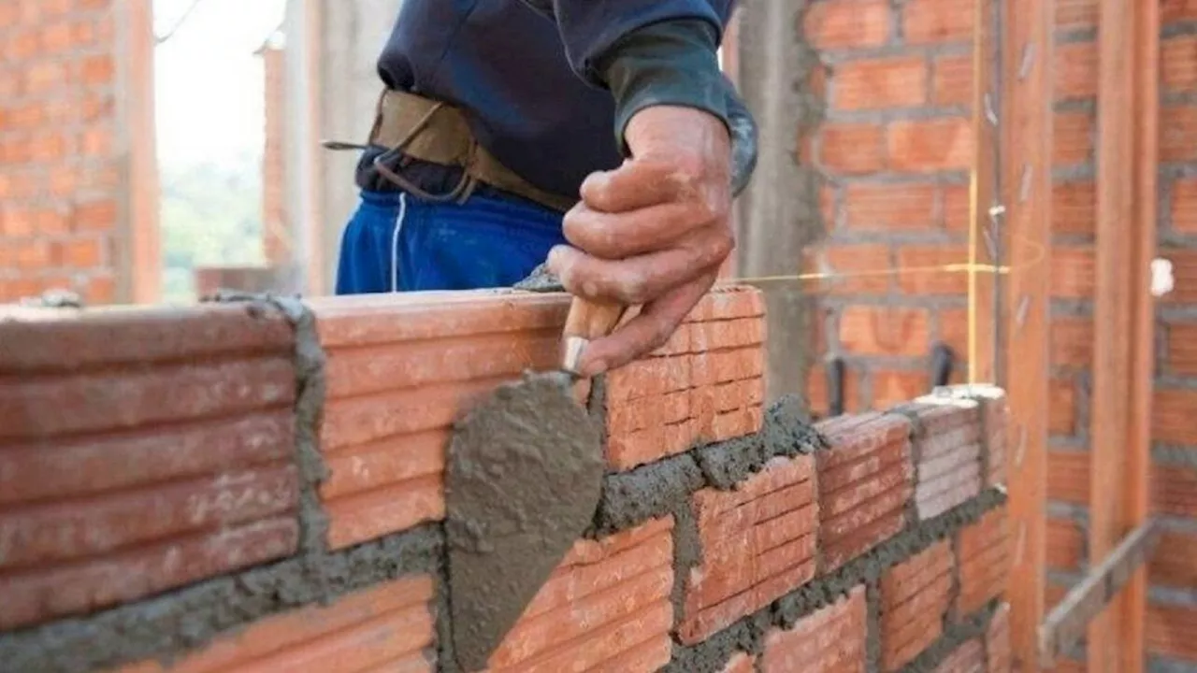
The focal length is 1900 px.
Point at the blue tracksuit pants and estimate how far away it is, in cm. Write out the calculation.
Position in the image: (441, 244)
Opposite edges: (341, 251), (561, 235)
Size in pixels = sqrt((561 - 341)^2 + (251 - 235)^2) = 221 px
Physical size ≈ 23.1 cm
Distance from the camera = focal length * physical size / size in pixels = 1900 * 23.1 / 221 = 198.6 cm
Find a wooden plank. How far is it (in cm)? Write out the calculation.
Position in the image: (1094, 594)
Opposite edges: (1040, 664), (1154, 522)
Size in pixels = sqrt((1154 - 1040)^2 + (664 - 522)^2) = 182 px
Physical size ≈ 26.3 cm
Distance from the camera = focal length * physical size / size in pixels = 1900 * 26.3 / 182 = 274.6 cm
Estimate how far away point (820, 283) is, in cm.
346.6
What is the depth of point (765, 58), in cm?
347.2
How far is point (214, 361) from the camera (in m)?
1.259
